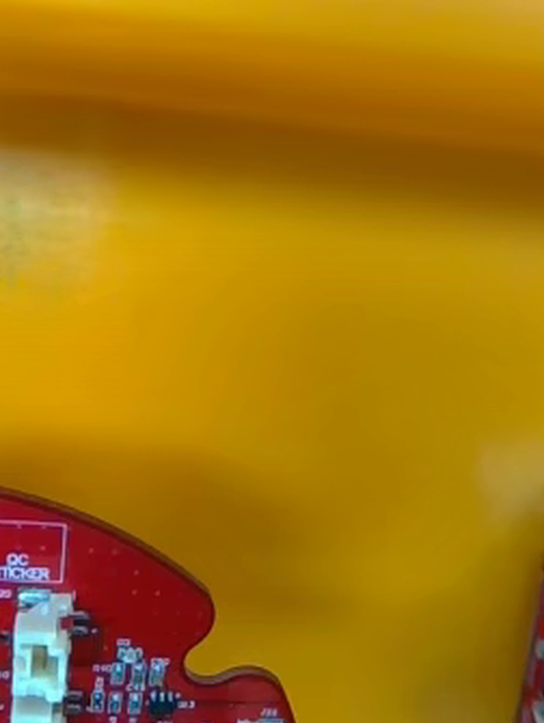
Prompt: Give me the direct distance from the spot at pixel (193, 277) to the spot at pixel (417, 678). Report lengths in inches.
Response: 3.2

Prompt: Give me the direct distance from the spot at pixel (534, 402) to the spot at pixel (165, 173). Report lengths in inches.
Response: 2.6

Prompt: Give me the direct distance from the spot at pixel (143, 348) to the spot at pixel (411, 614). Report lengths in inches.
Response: 2.6

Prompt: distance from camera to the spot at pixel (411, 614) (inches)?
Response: 5.7

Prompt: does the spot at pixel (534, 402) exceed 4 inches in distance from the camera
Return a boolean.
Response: True

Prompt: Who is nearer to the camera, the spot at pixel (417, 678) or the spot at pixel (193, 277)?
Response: spot at pixel (193, 277)

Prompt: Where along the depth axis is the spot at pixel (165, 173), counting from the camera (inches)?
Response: 4.8

